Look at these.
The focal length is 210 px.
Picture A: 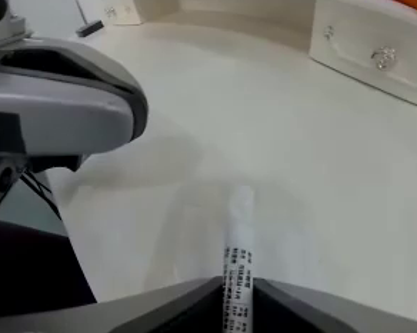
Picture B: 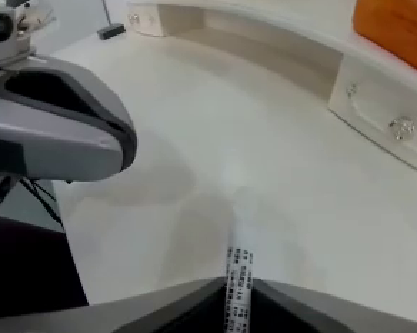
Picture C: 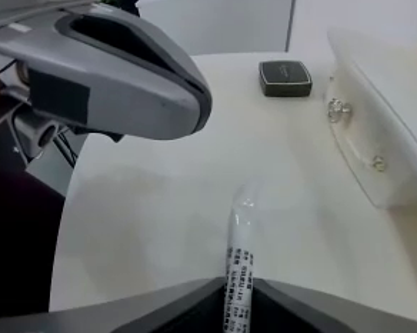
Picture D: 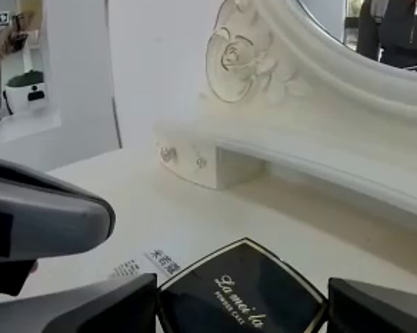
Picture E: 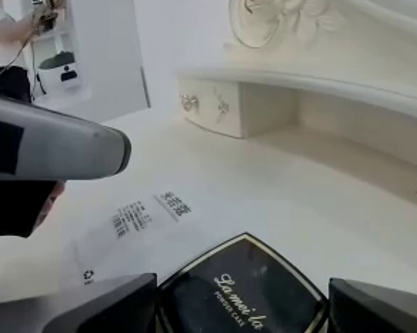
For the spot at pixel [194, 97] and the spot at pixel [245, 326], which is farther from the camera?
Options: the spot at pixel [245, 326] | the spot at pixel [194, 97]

the spot at pixel [194, 97]

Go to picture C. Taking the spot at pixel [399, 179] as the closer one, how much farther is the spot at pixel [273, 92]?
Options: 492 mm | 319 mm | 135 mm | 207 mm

135 mm

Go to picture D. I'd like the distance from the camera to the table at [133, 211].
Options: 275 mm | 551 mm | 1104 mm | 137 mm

275 mm

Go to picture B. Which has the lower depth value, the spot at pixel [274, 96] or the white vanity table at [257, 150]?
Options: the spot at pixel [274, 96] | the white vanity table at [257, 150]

the white vanity table at [257, 150]

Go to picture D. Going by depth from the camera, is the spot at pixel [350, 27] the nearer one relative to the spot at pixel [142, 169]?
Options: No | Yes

Yes

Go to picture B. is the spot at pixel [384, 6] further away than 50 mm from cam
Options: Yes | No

Yes

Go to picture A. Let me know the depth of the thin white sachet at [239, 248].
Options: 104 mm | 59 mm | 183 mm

104 mm

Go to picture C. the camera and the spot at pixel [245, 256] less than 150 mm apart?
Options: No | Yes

Yes

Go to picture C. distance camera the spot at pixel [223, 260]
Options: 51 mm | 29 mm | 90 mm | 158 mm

158 mm

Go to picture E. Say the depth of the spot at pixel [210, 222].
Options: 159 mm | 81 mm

159 mm

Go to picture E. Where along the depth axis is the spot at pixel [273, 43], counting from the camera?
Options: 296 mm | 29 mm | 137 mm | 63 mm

296 mm

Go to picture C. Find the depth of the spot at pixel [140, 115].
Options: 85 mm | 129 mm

85 mm

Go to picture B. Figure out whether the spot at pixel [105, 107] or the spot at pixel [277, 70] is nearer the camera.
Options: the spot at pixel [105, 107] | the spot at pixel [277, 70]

the spot at pixel [105, 107]

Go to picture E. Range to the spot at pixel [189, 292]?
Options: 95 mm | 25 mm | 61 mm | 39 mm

95 mm

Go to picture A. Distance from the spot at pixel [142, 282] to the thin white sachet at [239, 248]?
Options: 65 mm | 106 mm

65 mm

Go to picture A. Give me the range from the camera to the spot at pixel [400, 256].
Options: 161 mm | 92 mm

92 mm

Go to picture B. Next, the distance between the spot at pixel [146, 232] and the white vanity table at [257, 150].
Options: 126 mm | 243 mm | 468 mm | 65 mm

126 mm

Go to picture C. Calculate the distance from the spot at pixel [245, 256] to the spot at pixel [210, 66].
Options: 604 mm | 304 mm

304 mm

